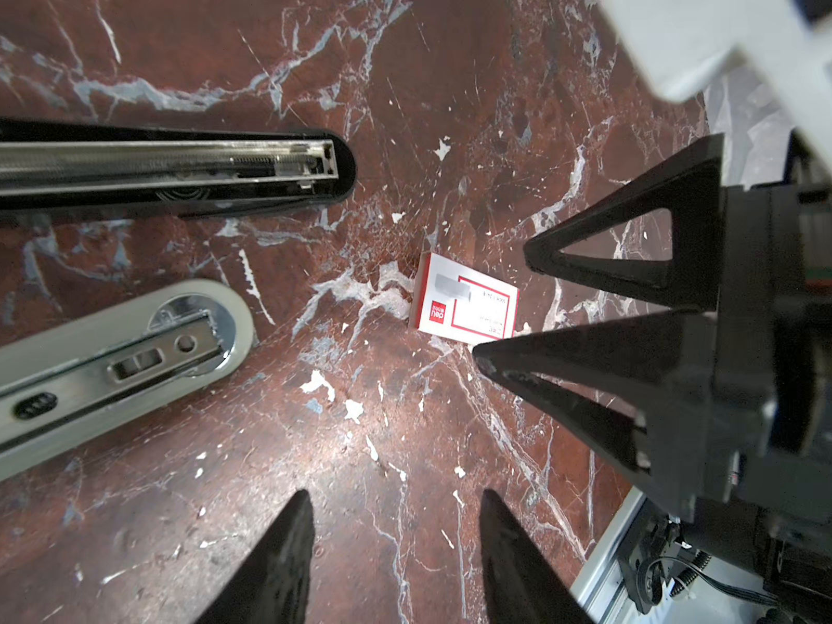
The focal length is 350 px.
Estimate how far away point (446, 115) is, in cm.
20.2
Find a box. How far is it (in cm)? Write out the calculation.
Location: (465, 304)
Endpoints: (455, 339), (473, 270)
Size in the image = sqrt((473 - 455)^2 + (339 - 270)^2) = 71 px
Actual size: about 3.8 cm
Distance from the camera = focal length * actual size / size in the image = 350 * 3.8 / 71 = 18.7 cm
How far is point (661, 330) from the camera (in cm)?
8.7
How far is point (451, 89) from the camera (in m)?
0.204
